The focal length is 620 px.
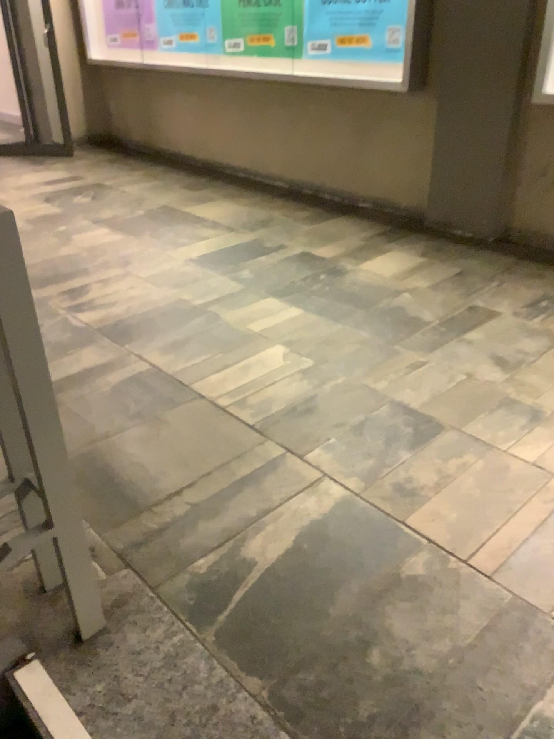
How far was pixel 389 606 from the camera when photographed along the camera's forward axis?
4.43 feet

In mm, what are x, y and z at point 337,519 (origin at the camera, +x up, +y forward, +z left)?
(-407, 1593, -159)

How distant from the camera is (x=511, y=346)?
2.38 m

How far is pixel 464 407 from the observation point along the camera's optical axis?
2.02 m

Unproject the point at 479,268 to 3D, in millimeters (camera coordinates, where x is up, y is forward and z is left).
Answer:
(469, 3123, -1025)

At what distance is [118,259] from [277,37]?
84.4 inches

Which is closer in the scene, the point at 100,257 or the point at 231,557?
the point at 231,557

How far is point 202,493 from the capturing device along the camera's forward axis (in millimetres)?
1687

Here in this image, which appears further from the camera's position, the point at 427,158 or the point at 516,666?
the point at 427,158

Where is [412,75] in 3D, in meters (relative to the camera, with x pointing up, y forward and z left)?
(1.64, 3.56, -0.79)

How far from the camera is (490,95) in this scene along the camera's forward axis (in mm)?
3225

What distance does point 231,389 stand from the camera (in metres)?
2.16

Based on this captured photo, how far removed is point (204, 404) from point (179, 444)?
234 millimetres

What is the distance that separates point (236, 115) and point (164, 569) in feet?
13.6

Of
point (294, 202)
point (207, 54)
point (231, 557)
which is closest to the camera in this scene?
point (231, 557)

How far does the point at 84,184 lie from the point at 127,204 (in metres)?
0.73

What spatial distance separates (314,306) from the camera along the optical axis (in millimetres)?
2725

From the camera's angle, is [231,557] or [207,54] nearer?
[231,557]

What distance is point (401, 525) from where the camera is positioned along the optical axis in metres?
1.57

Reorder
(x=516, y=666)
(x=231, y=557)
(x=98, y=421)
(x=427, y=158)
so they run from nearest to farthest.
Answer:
(x=516, y=666)
(x=231, y=557)
(x=98, y=421)
(x=427, y=158)

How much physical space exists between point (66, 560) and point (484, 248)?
2914 mm

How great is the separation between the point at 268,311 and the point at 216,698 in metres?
1.74

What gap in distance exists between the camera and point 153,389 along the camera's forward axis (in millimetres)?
2166
